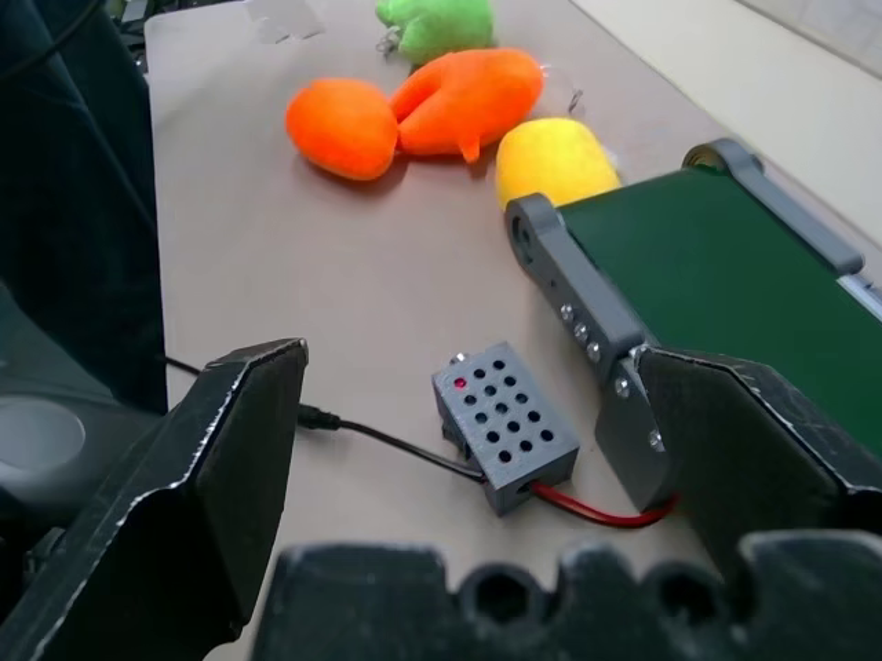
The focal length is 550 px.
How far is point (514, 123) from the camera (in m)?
0.360
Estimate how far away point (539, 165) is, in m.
0.305
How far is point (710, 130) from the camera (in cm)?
37.7
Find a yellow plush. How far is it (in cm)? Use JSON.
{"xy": [553, 157], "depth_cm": 30.5}
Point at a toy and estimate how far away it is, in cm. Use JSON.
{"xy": [436, 28], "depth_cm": 41.4}
